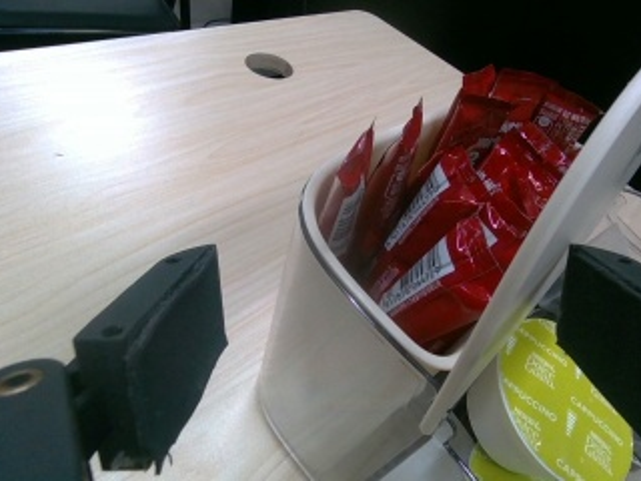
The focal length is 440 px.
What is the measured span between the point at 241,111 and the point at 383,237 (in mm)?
268

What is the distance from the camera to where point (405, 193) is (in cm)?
15.1

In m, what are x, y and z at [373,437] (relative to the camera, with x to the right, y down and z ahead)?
(0.017, 0.064, 0.140)

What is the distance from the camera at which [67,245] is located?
258 millimetres

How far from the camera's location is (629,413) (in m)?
0.070

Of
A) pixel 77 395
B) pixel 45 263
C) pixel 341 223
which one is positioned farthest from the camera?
pixel 45 263

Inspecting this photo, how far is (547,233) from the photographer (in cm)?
6.6

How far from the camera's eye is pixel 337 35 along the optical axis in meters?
0.539

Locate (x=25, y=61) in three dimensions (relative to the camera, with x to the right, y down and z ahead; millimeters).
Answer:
(-235, -143, 356)

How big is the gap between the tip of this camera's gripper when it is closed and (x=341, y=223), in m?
0.023

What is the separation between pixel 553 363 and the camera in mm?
139

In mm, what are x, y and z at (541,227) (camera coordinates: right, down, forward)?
(35, -2, 66)

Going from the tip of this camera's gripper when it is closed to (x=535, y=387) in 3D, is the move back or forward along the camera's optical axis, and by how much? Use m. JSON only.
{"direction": "forward", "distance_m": 0.019}

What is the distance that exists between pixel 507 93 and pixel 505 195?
7.6 cm

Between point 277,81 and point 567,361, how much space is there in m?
0.373

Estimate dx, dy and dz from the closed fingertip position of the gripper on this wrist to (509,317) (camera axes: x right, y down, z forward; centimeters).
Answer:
(2.0, 0.9, -2.9)

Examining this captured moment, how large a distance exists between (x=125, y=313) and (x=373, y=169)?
0.096 metres

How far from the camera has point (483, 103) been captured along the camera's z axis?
166 mm

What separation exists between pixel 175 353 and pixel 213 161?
27.5 centimetres

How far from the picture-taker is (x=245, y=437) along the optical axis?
0.213 m

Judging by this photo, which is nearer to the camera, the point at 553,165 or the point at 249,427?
the point at 553,165

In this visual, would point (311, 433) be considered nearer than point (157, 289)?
No

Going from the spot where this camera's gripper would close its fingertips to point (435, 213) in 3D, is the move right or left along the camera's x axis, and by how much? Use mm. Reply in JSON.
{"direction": "right", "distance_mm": 20}

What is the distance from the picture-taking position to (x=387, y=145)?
0.479ft

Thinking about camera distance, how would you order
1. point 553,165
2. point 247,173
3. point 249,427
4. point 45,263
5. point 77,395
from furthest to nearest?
1. point 247,173
2. point 45,263
3. point 249,427
4. point 553,165
5. point 77,395

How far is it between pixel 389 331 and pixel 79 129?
303 millimetres

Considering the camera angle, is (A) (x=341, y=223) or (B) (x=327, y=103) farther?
(B) (x=327, y=103)
